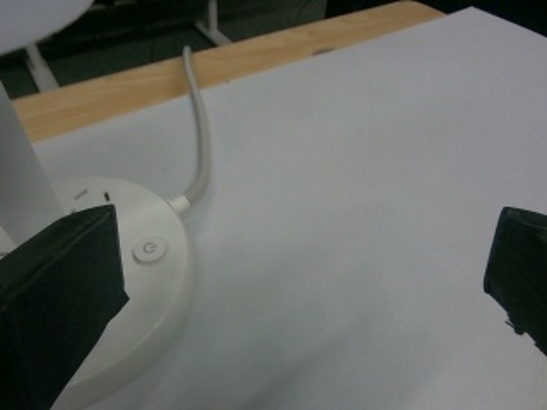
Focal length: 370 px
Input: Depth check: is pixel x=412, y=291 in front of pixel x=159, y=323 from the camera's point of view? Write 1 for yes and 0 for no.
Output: 0
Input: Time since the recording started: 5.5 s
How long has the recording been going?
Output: 5.5 seconds
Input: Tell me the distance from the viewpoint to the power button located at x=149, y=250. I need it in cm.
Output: 17.7
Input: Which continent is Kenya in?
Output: Kenya is in Africa.
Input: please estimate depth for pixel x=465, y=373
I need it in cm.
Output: 18.2
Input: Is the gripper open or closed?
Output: The gripper is open.
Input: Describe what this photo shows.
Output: A white device with a round base sits on a white surface, with a pale cord running from its back towards a light wooden edge. Dark gripper fingers show at the left and right sides of the view. The background beyond the table is dark.
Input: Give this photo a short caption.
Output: White round-based device on a white tabletop
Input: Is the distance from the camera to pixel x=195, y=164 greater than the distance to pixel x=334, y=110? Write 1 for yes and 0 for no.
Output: 0
